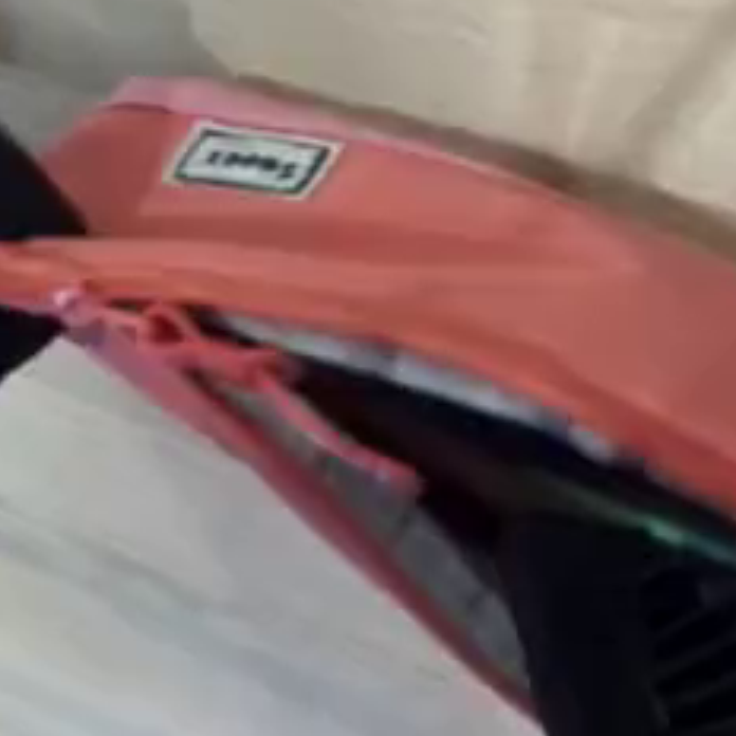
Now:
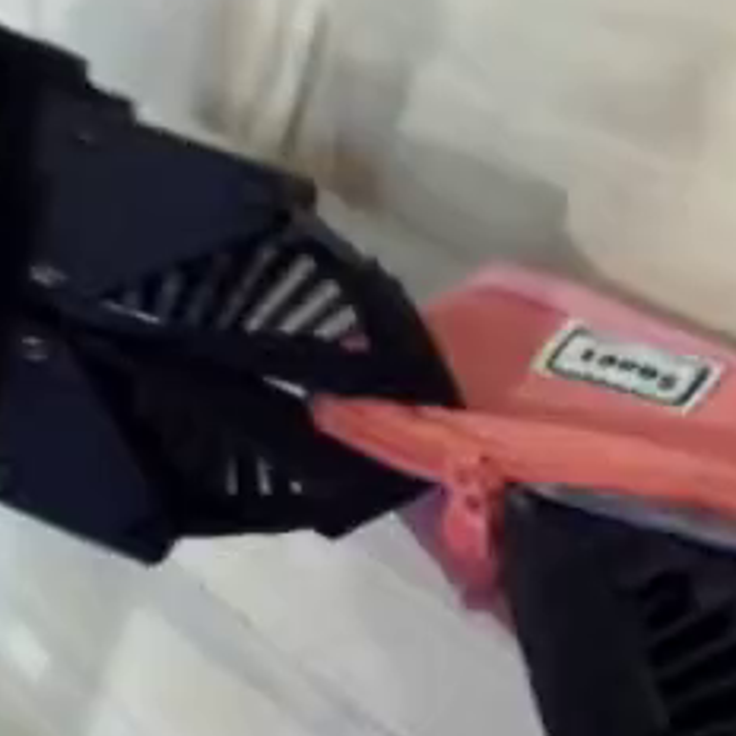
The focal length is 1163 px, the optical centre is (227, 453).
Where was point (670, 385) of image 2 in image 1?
[289, 174]
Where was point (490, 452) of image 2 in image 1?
[92, 277]
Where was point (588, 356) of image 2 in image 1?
[214, 158]
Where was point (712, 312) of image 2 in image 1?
[339, 90]
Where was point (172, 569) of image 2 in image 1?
out of view
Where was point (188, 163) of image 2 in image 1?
out of view
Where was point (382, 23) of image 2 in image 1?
out of view
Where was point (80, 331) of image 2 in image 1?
out of view
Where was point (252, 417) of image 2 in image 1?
out of view
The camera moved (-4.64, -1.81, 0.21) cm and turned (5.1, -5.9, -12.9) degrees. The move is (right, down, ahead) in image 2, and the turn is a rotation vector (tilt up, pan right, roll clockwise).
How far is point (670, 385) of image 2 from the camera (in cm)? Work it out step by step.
In image 1: (289, 174)
Lens distortion: small
Without the rotation = (289, 174) rotated by (-5.1, 5.9, 12.9) degrees = (457, 312)
Shift in x = 457 - 670 = -213 px
Pixels from centre = 457 - 227 = 230 px
Depth = (focal length * move right - pixels from centre * move ahead) / shift = (1163 * (-4.64) - 230 * 0.21) / (-213) = (-5396.32 - 48.3) / (-213) = -5444.62 / (-213) = 25.6 cm
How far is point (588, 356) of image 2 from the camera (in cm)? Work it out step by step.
In image 1: (214, 158)
Lens distortion: small
Without the rotation = (214, 158) rotated by (-5.1, 5.9, 12.9) degrees = (386, 281)
Shift in x = 386 - 588 = -202 px
Pixels from centre = 386 - 227 = 159 px
Depth = (focal length * move right - pixels from centre * move ahead) / shift = (1163 * (-4.64) - 159 * 0.21) / (-202) = (-5396.32 - 33.39) / (-202) = -5429.71 / (-202) = 26.9 cm
